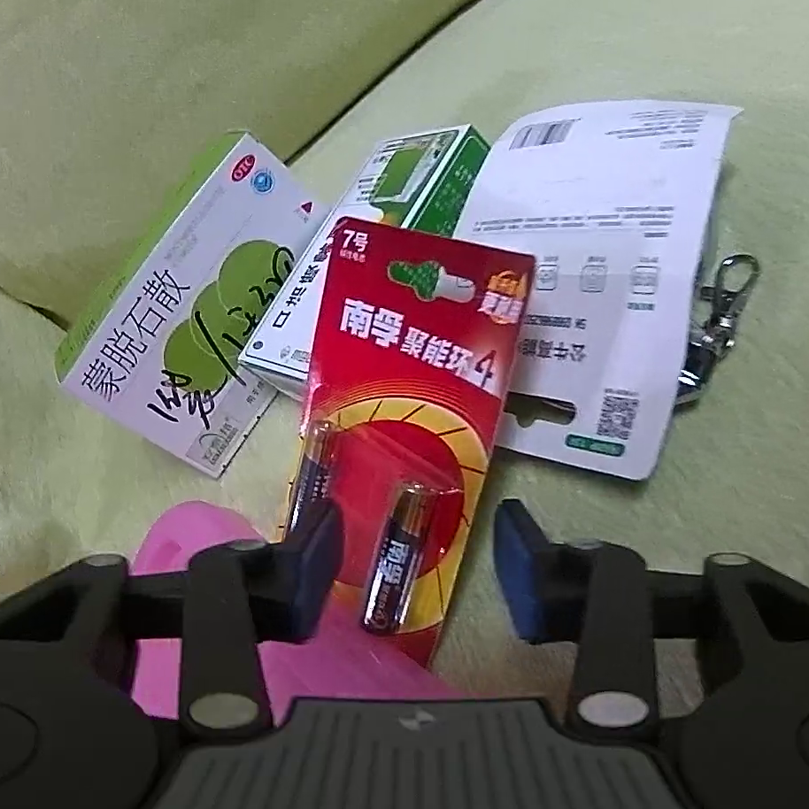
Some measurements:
Prompt: If the key clip at (x=711, y=338) were turned to face toward the red battery blister pack at (x=420, y=318), which way would it face in the image, right or left?
Response: left

Prompt: In the camera image, which way should you not move to go from the key clip at (x=711, y=338) toward the red battery blister pack at (x=420, y=318), left or right?
Response: right

